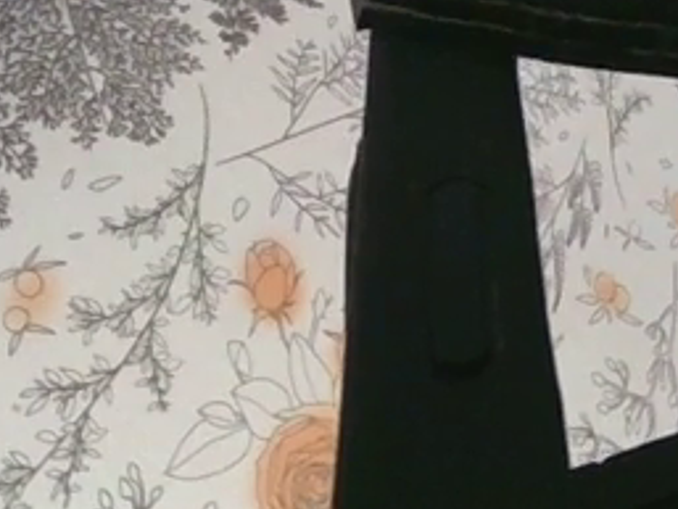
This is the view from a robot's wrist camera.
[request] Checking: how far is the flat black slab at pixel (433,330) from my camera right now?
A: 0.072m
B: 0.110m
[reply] A
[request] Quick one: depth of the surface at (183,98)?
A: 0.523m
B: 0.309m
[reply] B
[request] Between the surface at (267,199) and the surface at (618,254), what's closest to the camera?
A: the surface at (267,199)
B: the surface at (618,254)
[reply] A
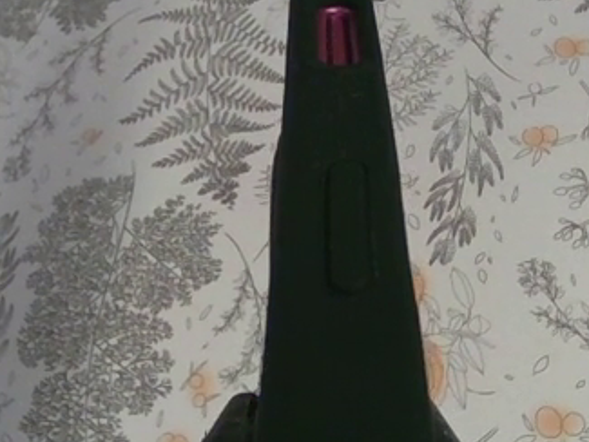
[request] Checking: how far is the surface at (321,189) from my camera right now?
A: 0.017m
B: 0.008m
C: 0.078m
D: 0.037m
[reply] C
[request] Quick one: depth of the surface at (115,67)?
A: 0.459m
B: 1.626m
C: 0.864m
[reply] A
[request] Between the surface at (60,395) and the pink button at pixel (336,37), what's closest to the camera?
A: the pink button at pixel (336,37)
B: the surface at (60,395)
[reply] A
